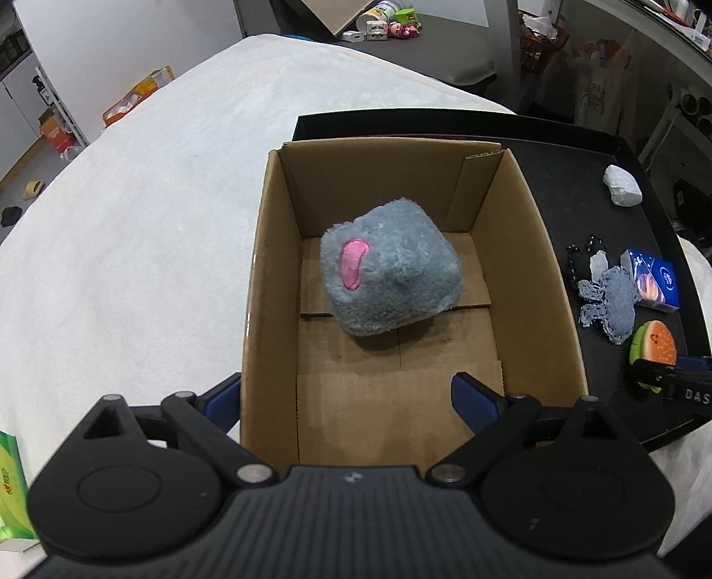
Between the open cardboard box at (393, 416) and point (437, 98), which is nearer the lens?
open cardboard box at (393, 416)

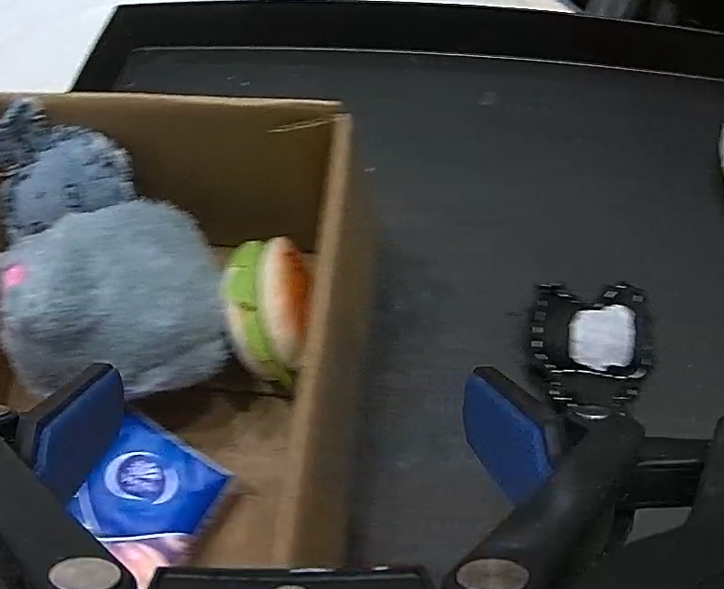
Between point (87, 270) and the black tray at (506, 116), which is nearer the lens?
point (87, 270)

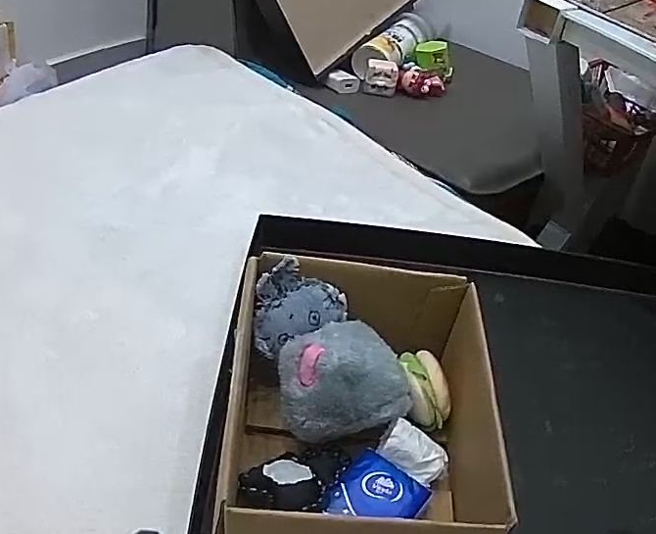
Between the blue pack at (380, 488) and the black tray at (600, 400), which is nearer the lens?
blue pack

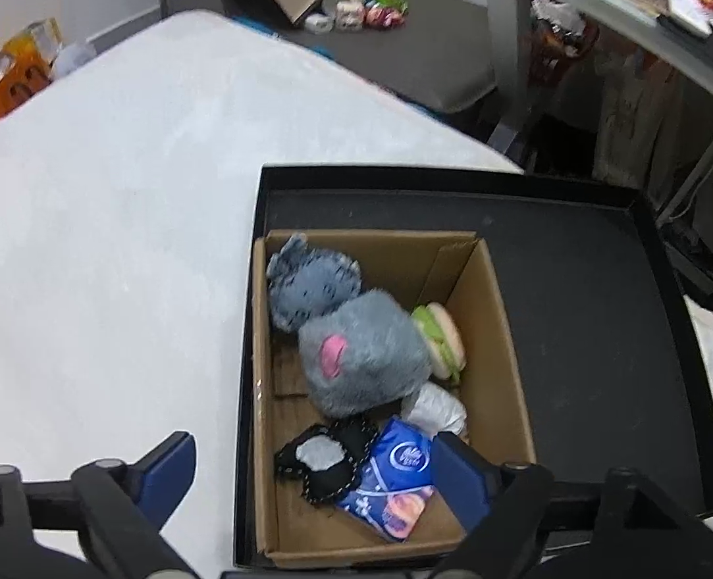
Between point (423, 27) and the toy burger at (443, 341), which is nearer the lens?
toy burger at (443, 341)

